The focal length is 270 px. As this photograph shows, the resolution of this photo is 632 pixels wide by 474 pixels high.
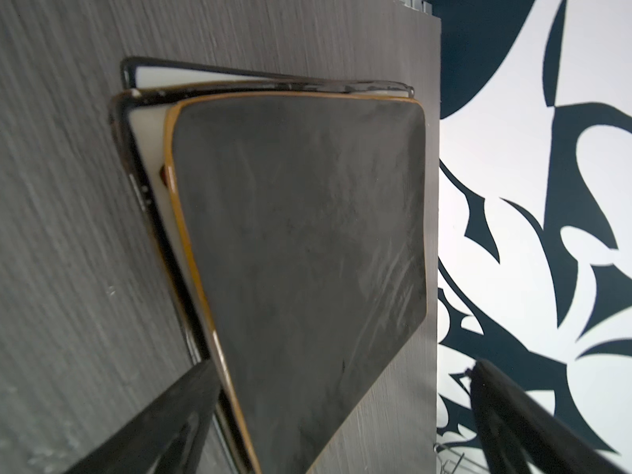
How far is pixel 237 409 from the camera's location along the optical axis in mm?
133

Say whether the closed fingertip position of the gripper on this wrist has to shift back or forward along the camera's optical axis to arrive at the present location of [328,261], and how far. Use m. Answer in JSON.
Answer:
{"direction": "forward", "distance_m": 0.072}

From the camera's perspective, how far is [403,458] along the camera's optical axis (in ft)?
1.372

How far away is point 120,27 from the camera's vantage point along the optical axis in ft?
0.377

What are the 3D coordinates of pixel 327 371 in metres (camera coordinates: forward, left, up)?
(0.185, -0.009, -0.086)

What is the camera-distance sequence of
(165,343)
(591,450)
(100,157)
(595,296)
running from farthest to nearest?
(595,296) > (165,343) > (100,157) > (591,450)

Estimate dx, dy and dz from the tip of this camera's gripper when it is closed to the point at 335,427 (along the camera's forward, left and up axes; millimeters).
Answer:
(97, -7, -79)

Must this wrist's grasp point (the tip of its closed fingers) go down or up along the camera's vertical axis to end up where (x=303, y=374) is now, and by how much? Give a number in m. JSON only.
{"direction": "down", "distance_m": 0.031}

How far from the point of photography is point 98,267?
12.5 cm

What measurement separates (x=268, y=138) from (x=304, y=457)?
0.589 ft

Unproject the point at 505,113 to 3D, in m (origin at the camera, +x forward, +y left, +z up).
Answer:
(0.307, -0.238, 0.145)

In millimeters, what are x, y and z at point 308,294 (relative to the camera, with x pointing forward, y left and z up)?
(159, 3, -31)

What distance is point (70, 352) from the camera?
12.4 cm

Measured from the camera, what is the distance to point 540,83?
27.3 centimetres

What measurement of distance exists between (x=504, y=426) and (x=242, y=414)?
112mm

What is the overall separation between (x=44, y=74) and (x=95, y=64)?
0.053 feet

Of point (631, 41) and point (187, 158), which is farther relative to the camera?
point (631, 41)

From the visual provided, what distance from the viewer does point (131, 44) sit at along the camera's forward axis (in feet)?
0.386

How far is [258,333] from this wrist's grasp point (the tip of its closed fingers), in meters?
0.054

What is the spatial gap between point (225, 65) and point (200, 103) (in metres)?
0.060

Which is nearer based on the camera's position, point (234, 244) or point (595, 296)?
point (234, 244)

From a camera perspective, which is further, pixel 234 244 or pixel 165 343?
pixel 165 343

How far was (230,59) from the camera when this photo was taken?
0.144m

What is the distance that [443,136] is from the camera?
1.206 ft

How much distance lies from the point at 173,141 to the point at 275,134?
43 mm

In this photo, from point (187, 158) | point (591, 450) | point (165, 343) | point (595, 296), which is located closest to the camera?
point (591, 450)

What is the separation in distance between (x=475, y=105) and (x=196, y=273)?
0.380 meters
